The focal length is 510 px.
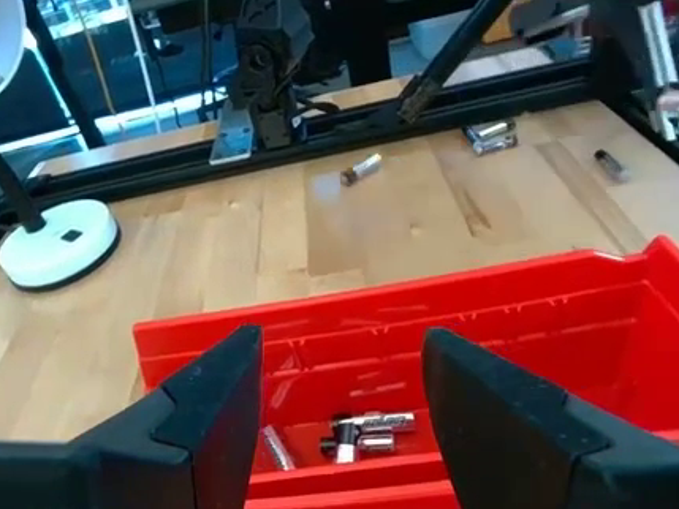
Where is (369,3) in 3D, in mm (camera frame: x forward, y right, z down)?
(873, 47, -421)

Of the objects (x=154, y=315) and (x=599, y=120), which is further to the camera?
(x=599, y=120)

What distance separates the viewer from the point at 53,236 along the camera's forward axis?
512mm

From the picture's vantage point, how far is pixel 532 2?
38.6 cm

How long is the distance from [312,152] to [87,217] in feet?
0.85

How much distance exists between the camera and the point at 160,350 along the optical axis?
0.935 feet

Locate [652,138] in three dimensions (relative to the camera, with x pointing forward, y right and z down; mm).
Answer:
(518, 293, -110)

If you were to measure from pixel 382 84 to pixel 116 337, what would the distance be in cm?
48.8

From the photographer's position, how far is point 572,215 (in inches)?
17.53

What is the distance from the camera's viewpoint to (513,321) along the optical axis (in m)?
0.29

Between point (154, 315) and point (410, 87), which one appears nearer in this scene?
point (154, 315)

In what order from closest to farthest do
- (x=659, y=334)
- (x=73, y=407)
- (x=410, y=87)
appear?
(x=659, y=334)
(x=73, y=407)
(x=410, y=87)

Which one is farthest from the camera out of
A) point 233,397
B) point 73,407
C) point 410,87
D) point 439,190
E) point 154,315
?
point 410,87

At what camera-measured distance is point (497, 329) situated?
0.29 m

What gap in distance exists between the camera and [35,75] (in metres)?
2.93

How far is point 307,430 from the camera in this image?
32.2cm

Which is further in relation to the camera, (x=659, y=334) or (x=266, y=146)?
(x=266, y=146)

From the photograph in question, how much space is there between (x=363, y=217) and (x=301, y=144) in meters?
0.15

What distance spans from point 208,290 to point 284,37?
0.866 ft

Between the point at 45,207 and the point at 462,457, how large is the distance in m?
0.64

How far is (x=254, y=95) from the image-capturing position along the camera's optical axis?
55.5cm

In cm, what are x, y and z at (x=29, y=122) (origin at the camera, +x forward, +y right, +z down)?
(311.5, -201.5, -86.2)

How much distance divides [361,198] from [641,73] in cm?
24.4
